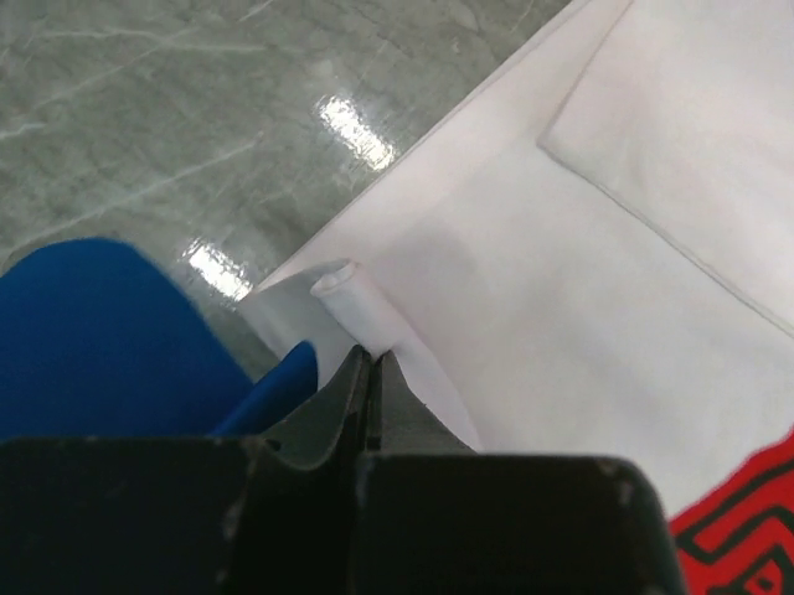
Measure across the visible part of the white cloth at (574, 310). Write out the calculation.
Real size ≈ 21.9 cm
Edge pixels: (422, 141), (724, 476)
Apparent size = √((724 - 422)² + (476 - 141)²) = 451 px
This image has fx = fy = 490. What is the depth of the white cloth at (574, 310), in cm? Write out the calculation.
Depth = focal length · real size / apparent size = 490 · 21.9 / 451 = 23.8 cm
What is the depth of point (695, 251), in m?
0.222
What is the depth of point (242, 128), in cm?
21.2
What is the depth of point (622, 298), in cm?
22.5
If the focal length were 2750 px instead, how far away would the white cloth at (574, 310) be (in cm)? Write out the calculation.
Depth = focal length · real size / apparent size = 2750 · 21.9 / 451 = 133.5 cm
